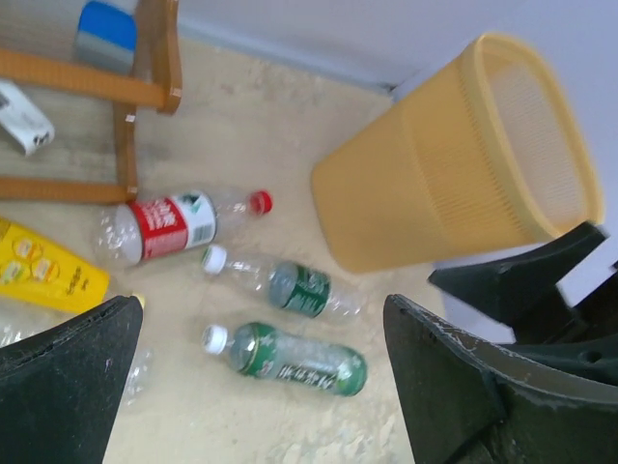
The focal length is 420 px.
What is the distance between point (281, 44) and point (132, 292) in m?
0.471

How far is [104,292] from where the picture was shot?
0.382 metres

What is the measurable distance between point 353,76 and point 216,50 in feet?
0.984

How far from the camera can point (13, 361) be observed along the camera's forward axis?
0.264 ft

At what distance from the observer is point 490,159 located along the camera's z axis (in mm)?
430

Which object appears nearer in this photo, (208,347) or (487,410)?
(487,410)

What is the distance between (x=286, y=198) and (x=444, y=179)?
0.237 metres

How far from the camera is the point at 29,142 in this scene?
37.6cm

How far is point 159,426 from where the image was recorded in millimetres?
424

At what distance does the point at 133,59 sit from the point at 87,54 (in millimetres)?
35

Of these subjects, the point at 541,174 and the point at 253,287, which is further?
the point at 541,174

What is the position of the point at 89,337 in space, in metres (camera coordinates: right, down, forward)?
(-0.057, 0.028, 0.104)

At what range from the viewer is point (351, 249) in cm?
62.1

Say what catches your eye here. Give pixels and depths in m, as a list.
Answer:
- bin (446,174): 0.472 m

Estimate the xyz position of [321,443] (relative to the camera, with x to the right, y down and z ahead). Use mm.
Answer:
(15, 277, 543)

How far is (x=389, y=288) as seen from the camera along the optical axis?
0.713 meters

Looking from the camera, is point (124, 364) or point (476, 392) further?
point (124, 364)

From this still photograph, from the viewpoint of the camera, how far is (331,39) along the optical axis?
0.709m
